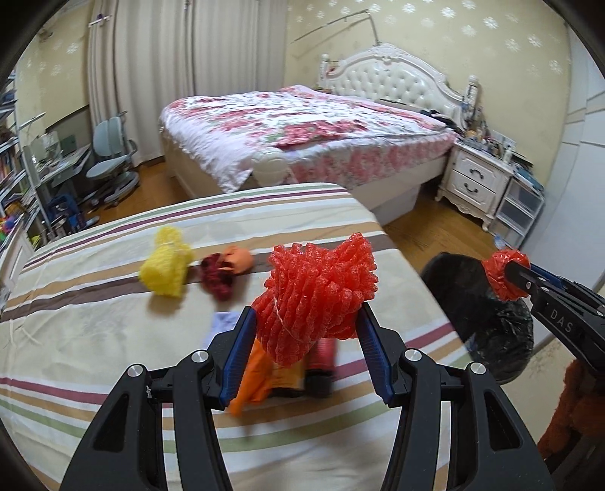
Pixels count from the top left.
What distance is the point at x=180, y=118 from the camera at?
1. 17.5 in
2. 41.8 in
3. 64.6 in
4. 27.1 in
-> 2
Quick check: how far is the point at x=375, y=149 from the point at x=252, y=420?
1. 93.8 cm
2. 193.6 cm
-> 1
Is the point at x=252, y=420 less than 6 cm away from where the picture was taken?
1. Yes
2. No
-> 2
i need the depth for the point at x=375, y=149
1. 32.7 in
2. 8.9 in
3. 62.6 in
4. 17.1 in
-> 1
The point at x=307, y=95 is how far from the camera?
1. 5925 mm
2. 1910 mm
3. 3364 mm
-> 2
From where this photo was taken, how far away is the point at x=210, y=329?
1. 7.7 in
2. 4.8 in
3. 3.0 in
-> 1
